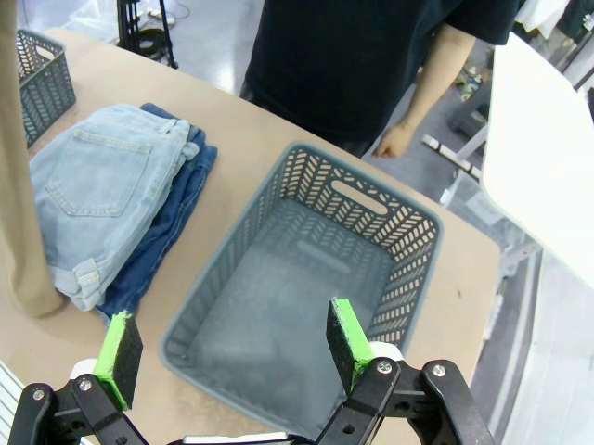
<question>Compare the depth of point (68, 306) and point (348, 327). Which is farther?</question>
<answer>Point (68, 306)</answer>
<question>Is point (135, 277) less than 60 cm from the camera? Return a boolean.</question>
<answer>True</answer>
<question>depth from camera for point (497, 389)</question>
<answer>Approx. 123.8 cm</answer>
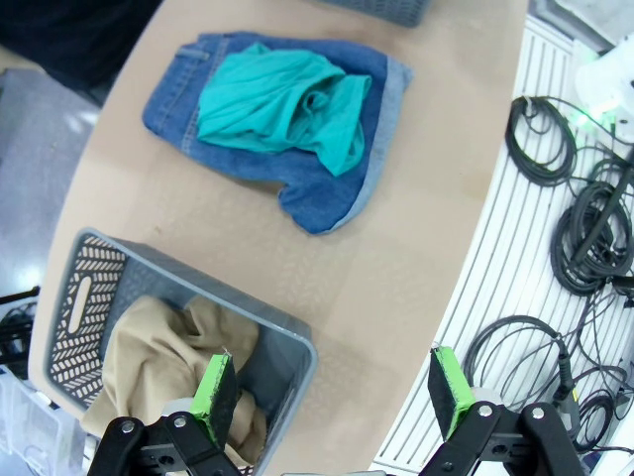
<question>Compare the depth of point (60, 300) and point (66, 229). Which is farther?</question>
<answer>Point (66, 229)</answer>
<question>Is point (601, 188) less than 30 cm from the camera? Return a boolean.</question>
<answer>False</answer>
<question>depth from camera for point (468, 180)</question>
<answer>Approx. 46.2 cm</answer>
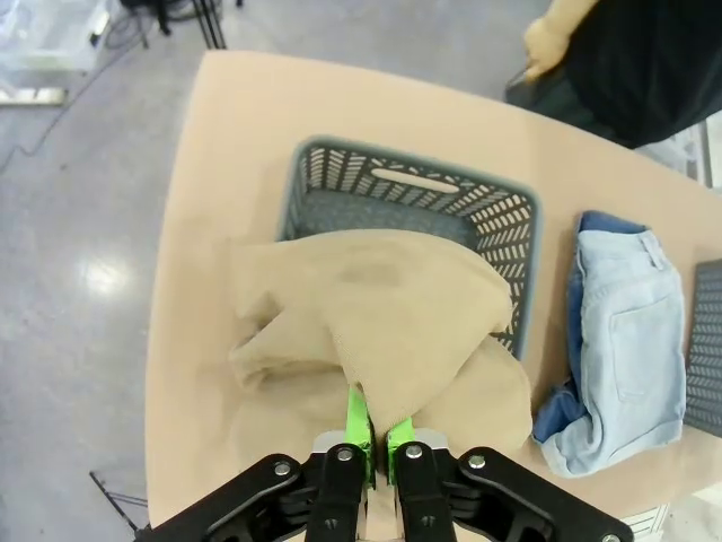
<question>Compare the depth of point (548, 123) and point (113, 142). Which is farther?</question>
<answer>Point (113, 142)</answer>
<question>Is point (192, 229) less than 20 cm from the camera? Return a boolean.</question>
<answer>False</answer>
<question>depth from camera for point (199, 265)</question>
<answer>Approx. 41.7 cm</answer>
